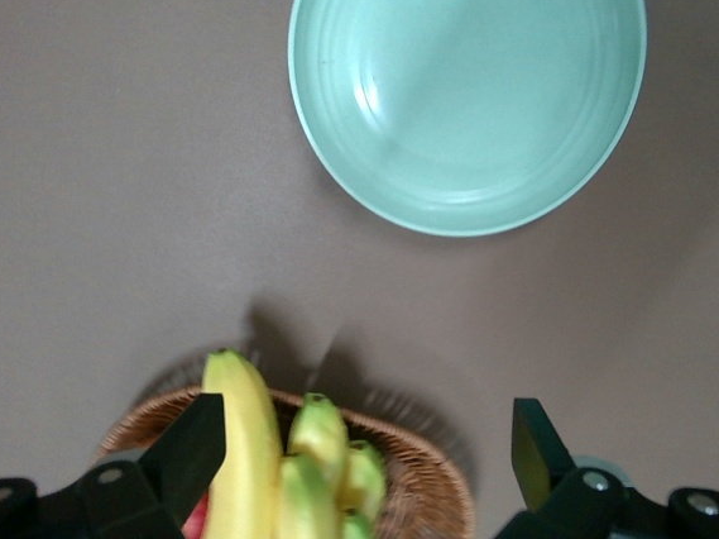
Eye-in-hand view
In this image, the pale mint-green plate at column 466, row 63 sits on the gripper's right.
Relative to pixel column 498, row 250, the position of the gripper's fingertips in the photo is lower.
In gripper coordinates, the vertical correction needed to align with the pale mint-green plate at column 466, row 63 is 0.156 meters up.
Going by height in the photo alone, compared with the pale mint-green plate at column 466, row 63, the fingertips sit lower.
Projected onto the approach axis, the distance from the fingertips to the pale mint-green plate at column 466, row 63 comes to 0.142 meters.
